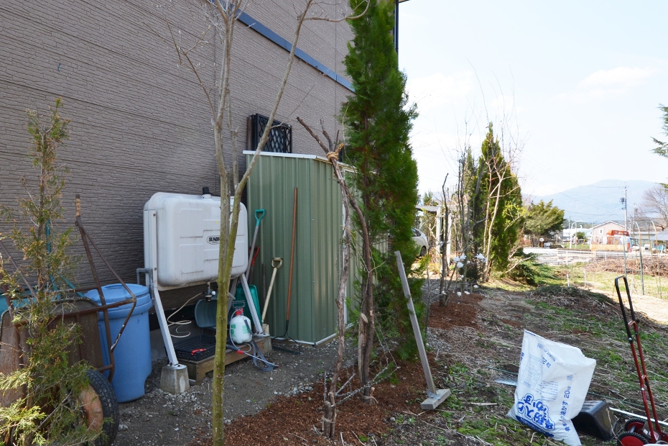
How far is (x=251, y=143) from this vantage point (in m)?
6.41

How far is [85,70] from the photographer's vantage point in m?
4.24

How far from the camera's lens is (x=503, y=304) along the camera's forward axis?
367 inches

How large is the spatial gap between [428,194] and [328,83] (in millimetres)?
15758

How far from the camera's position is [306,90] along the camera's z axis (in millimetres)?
8032

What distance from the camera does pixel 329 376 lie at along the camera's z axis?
466cm

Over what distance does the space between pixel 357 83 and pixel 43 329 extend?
140 inches

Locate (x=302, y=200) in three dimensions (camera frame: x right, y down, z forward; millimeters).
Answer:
(-403, -293, 5574)

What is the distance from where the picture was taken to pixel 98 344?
3.37 meters

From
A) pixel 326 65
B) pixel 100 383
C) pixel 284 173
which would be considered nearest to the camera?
pixel 100 383

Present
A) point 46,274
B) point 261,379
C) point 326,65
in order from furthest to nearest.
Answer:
point 326,65, point 261,379, point 46,274

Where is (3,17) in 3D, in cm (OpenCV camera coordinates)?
(-276, -171, 361)

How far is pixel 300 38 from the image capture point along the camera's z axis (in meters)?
7.76

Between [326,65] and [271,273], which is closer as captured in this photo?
[271,273]

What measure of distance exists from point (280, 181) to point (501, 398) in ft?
11.8

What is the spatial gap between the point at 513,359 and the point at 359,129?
3.63m

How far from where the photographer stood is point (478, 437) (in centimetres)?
353

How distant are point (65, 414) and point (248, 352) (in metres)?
2.57

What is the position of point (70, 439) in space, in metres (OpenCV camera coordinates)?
(-1.46, 1.20, 2.39)

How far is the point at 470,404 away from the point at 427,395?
42 cm

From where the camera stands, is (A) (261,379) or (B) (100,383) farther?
(A) (261,379)

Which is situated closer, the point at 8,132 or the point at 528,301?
the point at 8,132

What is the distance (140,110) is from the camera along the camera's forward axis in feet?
15.8
